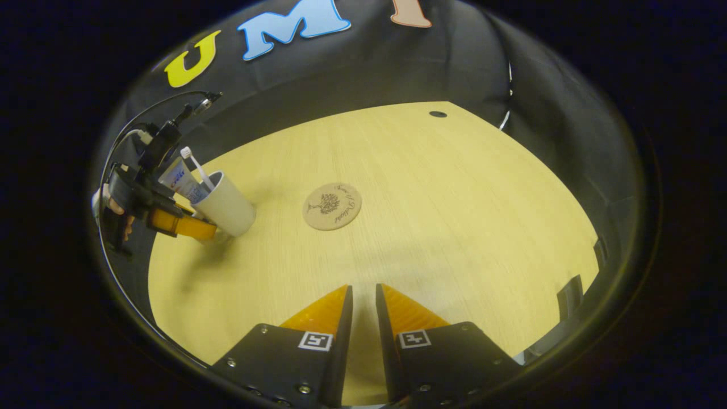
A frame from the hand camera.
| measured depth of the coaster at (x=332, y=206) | 274mm |
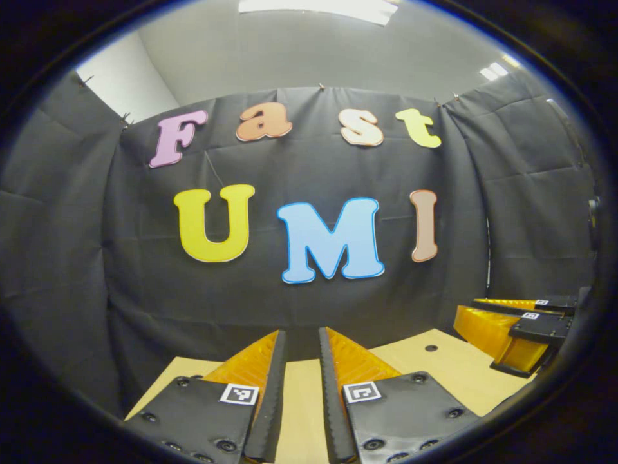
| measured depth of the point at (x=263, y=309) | 646mm |
